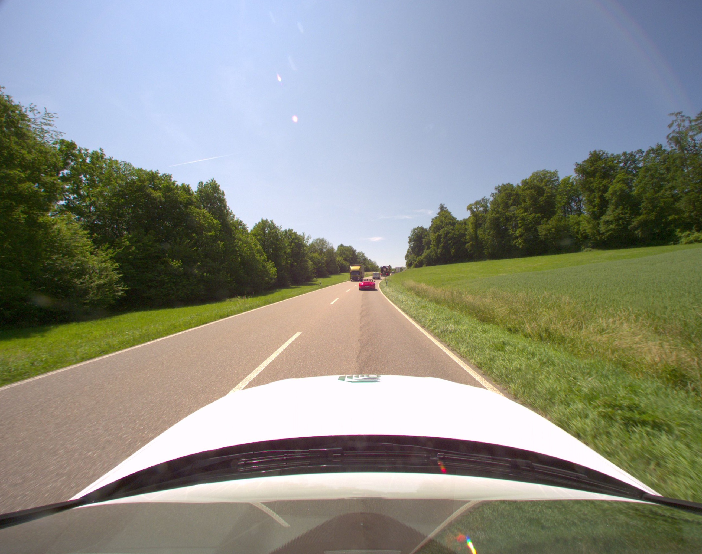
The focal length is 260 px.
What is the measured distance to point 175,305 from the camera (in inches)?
1268

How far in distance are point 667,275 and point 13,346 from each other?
39139 millimetres

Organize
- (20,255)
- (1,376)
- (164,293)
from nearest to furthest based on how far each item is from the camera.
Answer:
(1,376) → (20,255) → (164,293)

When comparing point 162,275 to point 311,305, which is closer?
point 311,305

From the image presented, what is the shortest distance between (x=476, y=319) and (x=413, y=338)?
5.08 meters

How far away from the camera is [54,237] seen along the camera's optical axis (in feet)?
68.4

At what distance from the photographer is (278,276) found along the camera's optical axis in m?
63.3

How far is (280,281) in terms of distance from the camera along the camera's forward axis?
207 ft

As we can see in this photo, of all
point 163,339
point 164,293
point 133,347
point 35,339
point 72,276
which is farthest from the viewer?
point 164,293

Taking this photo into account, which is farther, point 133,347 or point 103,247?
point 103,247

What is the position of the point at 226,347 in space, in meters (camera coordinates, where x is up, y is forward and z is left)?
(-1.57, 5.81, 2.87)

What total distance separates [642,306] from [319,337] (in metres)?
14.0

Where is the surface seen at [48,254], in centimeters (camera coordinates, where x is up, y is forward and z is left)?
(177, 2235, 2616)

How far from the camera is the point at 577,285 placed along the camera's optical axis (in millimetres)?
18119

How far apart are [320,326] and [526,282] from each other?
71.7ft

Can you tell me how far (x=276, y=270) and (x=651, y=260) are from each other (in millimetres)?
61474

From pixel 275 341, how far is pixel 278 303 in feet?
32.9

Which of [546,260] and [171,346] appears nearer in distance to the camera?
[171,346]

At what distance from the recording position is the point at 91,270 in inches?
931

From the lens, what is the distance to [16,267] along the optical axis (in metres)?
19.1

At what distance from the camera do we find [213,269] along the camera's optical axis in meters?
39.0

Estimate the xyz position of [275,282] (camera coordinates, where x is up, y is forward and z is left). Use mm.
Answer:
(-1502, 61840, 19035)

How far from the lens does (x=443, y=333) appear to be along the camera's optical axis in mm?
6522
